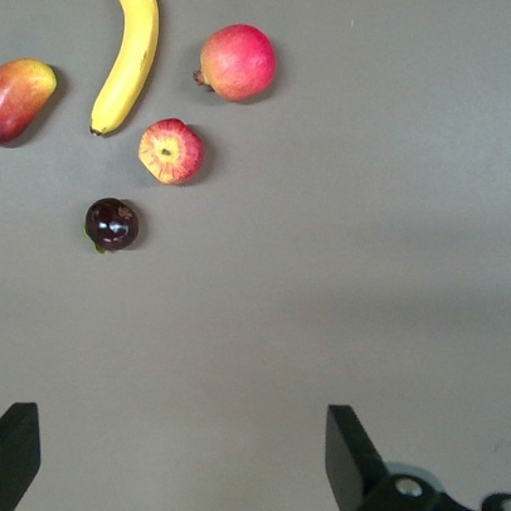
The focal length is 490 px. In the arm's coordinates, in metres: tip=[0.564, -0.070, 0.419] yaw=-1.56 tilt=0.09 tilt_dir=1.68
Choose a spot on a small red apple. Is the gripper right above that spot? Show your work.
Small red apple: at (171, 149)
Spot straight below the gripper: (236, 263)
Offset right in the image ≈ -0.064 m
Offset up in the image ≈ 0.131 m
Image right, in the arm's axes = (cos(yaw), sin(yaw)) = (cos(-1.56), sin(-1.56)) = (0.011, -1.000)
Image up, in the arm's axes = (-sin(yaw), cos(yaw)) = (1.000, 0.011)
Move = offset right × image right + offset up × image up = -0.064 × (0.011, -1.000) + 0.131 × (1.000, 0.011) = (0.130, 0.065) m
Goal = tip + move = (0.564, -0.070) + (0.130, 0.065) = (0.694, -0.005) m
Distance to move = √(0.130² + 0.065²) = 0.145 m
Lined up (within 0.02 m)? 0.145 ≥ 0.02, so no
